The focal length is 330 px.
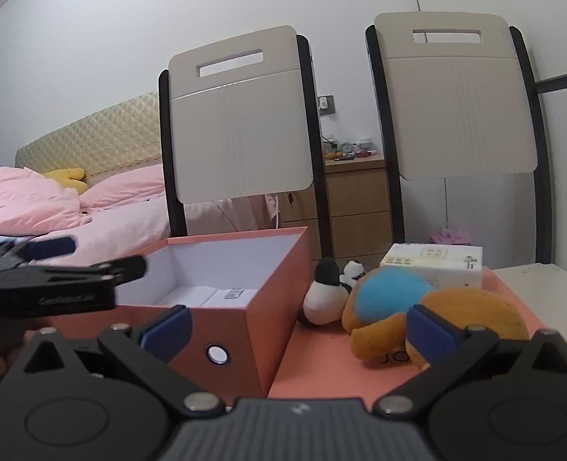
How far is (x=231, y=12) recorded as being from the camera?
136.6 centimetres

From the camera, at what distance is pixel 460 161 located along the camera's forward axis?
0.527m

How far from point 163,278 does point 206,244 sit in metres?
0.115

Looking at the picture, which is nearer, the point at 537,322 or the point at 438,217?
the point at 537,322

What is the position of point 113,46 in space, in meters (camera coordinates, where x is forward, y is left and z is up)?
(1.509, 1.004, 1.062)

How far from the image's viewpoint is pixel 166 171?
0.671m

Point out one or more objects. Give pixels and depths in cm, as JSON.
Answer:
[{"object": "pink lid", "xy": [325, 368], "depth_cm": 30.6}, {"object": "open pink box", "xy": [263, 298], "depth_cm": 32.0}]

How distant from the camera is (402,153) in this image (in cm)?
54.8

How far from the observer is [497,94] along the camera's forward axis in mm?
490

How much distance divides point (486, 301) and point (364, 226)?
2.824ft

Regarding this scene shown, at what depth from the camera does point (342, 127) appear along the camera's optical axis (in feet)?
4.643

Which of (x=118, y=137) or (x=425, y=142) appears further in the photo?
(x=118, y=137)

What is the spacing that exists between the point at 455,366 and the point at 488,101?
2.024ft

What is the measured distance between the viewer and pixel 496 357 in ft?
0.234

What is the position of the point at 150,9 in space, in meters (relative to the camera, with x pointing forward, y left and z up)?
(1.430, 0.763, 1.233)

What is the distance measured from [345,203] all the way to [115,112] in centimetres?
129.3

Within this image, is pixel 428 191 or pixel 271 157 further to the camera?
pixel 428 191

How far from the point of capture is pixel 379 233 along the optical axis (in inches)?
42.32
